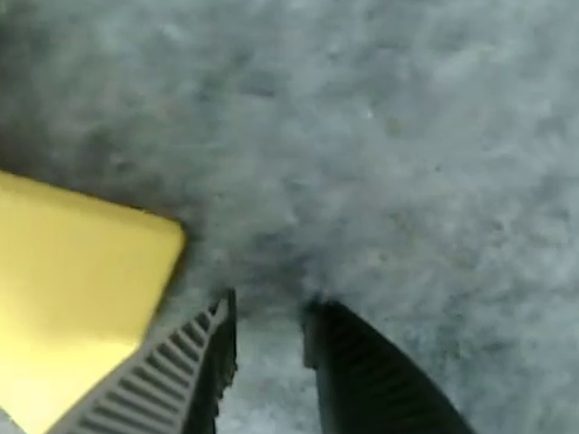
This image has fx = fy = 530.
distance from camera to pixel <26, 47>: 10 centimetres
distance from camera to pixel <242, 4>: 10 centimetres
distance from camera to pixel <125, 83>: 10 centimetres
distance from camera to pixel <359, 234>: 11 centimetres
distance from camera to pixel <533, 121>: 10 centimetres
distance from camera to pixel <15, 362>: 11 centimetres
